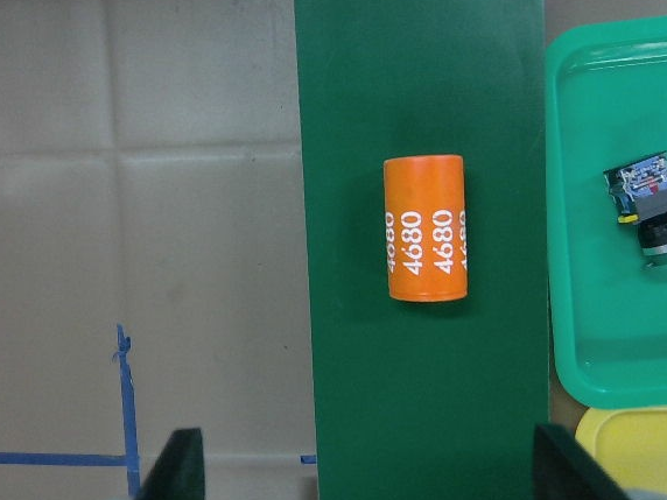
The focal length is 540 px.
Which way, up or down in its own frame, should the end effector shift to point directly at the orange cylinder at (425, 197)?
up
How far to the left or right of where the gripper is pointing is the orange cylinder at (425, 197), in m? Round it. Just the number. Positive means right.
0.04
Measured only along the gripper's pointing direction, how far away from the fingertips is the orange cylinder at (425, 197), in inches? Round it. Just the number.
6
